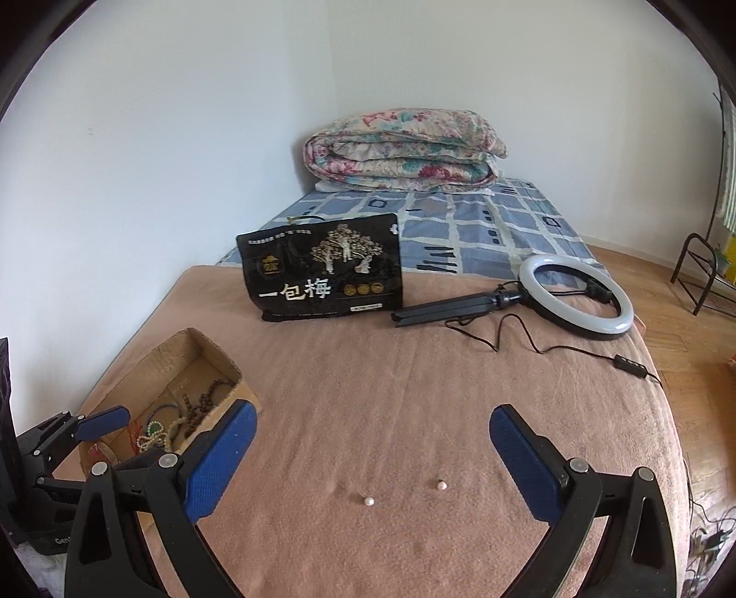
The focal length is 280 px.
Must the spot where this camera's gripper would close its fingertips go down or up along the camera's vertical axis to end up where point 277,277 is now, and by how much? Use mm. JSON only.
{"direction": "up", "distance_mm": 99}

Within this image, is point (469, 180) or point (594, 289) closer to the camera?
point (594, 289)

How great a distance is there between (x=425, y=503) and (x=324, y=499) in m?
0.097

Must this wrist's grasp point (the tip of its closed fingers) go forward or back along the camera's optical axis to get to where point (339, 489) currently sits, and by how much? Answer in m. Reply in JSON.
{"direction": "forward", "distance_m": 0.112}

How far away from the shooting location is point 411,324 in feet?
1.338

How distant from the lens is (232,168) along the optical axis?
0.665m

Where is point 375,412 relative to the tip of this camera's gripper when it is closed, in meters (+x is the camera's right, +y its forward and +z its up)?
(0.003, 0.177, -0.068)

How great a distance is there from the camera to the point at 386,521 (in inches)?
8.35

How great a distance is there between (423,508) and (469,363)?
193mm

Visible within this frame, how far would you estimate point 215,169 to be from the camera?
1.985ft

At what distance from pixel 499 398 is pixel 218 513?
1.130ft

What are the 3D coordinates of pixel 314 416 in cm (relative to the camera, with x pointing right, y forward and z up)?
(-6.4, 30.7, -11.2)

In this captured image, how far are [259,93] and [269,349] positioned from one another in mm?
871

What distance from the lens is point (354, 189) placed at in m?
1.008

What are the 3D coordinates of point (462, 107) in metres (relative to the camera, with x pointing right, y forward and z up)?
(0.452, 1.050, 1.041)

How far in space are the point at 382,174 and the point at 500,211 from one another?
0.446m

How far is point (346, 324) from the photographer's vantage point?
0.424 m

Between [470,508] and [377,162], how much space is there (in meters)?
1.045

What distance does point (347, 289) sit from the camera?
0.408 metres

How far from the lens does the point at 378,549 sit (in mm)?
190

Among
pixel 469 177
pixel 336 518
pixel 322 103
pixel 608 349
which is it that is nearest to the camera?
pixel 336 518

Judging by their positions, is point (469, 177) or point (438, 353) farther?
point (469, 177)

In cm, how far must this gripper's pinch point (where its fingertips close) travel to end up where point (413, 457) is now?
17.3

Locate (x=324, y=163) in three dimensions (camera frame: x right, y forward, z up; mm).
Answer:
(-176, 944, 590)

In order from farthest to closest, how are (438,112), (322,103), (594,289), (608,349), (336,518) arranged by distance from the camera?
1. (322,103)
2. (438,112)
3. (594,289)
4. (608,349)
5. (336,518)

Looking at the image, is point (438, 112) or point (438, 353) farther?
point (438, 112)

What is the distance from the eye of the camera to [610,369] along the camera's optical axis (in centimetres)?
30.0
